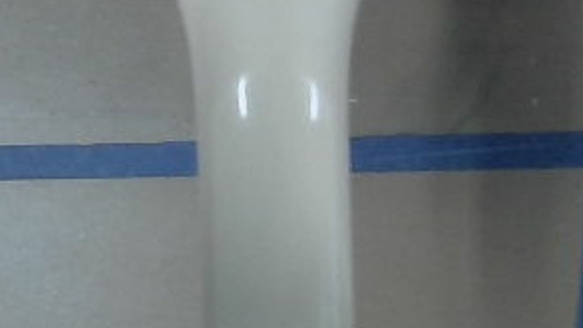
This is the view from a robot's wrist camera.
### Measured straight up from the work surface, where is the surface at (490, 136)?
0.0 cm

